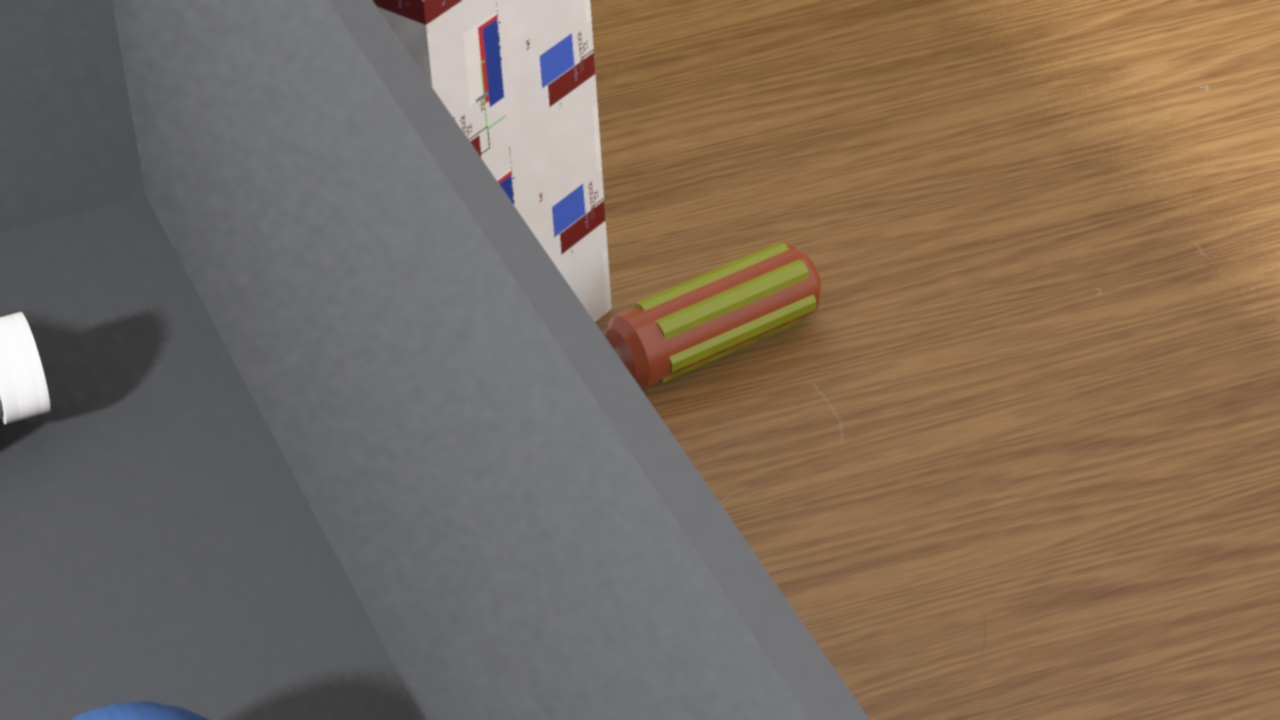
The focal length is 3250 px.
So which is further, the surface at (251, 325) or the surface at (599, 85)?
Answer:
the surface at (599, 85)
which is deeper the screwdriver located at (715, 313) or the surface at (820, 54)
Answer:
the surface at (820, 54)
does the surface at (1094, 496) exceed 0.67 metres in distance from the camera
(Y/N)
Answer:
Y
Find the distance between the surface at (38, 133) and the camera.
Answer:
approx. 1.027 metres
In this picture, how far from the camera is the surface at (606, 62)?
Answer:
approx. 1.111 metres
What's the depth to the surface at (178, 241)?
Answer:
approx. 1.018 metres
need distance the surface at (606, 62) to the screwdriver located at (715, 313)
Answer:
approx. 0.179 metres
